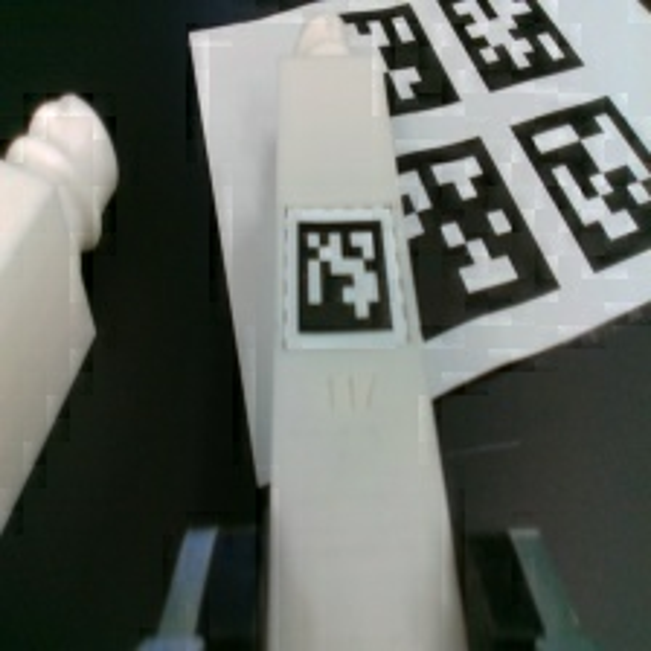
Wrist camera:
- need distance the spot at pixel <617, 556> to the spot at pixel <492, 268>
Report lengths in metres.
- 0.057 m
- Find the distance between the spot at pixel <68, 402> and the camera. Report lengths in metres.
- 0.121 m
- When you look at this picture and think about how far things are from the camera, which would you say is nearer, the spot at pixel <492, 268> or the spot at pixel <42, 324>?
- the spot at pixel <42, 324>
